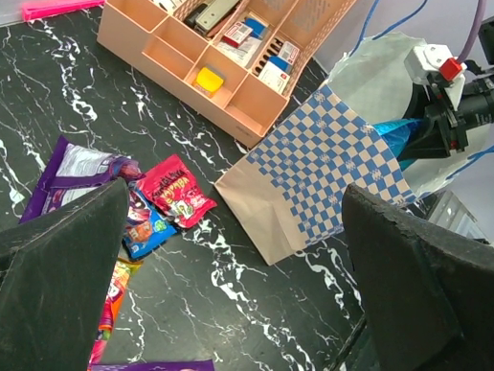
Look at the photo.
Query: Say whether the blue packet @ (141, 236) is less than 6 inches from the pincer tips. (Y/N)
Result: N
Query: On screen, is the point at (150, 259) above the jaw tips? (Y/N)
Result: N
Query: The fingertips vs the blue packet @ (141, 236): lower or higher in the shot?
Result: higher
